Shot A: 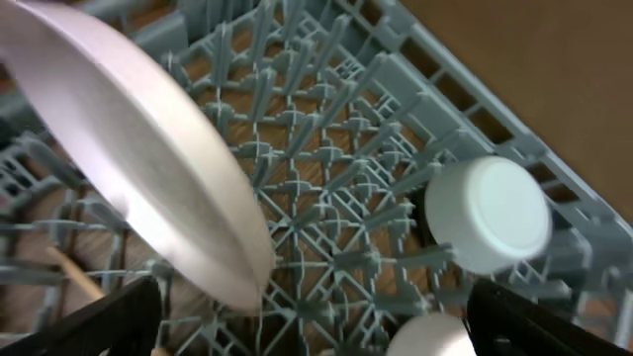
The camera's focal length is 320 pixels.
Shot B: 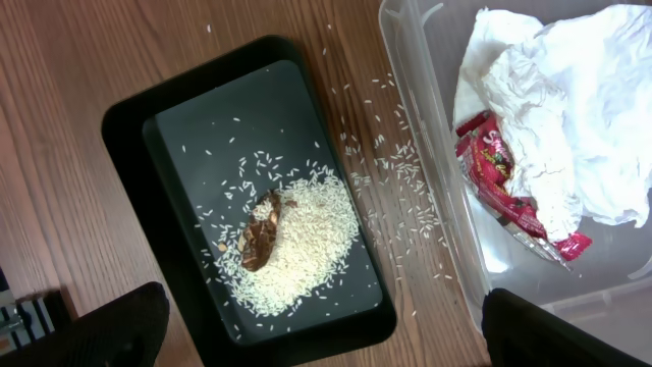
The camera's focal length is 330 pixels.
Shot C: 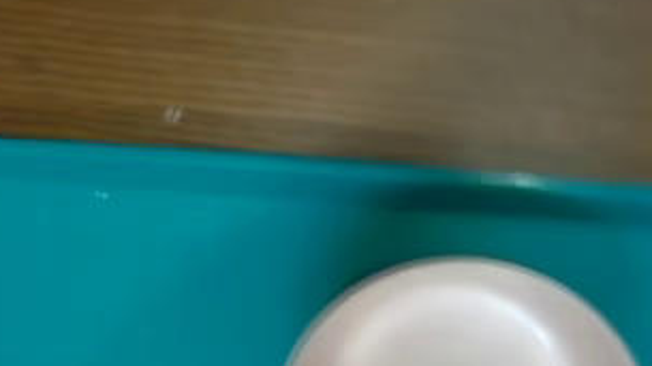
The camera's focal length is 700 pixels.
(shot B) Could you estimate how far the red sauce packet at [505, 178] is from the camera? 26.6 centimetres
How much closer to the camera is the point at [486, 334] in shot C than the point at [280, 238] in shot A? 5.1 centimetres
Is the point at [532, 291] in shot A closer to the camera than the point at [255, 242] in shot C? No
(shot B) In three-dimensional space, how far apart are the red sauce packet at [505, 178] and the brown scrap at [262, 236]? 20.8 centimetres
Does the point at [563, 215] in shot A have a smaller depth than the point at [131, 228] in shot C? No
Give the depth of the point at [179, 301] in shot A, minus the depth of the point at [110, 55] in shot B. -4.7 centimetres
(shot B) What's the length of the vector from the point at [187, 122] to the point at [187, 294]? 16.3 centimetres
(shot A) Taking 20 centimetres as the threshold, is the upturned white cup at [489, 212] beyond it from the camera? Yes
